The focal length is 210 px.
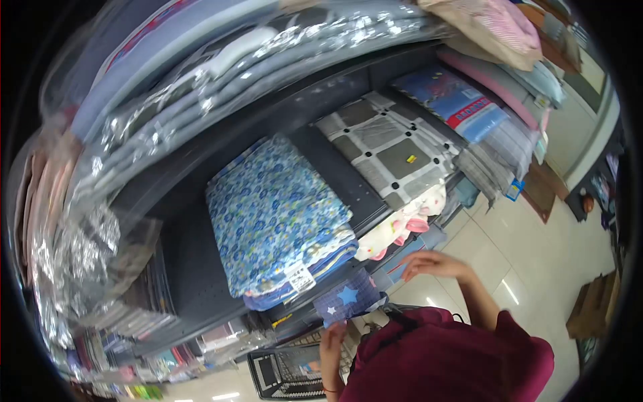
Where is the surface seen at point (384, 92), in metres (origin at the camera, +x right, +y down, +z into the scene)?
(0.204, -0.329, 0.556)

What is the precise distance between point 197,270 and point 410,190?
21.32 inches

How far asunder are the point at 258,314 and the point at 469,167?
38.86 inches

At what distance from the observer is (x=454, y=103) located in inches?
17.94

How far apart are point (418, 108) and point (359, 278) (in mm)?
678

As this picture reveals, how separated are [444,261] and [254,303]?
1.229 ft

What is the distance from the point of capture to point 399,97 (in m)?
0.534

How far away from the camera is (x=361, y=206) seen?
1.358 ft

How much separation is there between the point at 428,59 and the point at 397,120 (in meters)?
0.388

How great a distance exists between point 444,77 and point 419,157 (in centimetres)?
38.3

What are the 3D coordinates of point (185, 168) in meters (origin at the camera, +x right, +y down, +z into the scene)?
(-0.092, -0.020, 0.118)

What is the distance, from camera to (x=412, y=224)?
2.203 feet

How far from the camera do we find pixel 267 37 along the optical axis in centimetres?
6.9

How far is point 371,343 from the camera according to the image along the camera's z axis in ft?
1.497

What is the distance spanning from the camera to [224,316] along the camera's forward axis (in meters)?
0.365

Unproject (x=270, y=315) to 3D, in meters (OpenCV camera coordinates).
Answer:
(-0.171, 0.414, 0.623)

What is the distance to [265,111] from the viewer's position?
12.6cm

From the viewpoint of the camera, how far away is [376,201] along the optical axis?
0.410 meters
